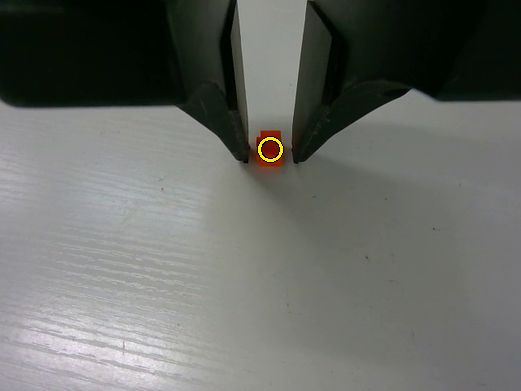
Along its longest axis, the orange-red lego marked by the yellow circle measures 0.017 meters.
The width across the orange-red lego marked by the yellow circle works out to 0.012 meters.
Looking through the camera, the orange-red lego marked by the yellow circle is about 0.142 meters away.
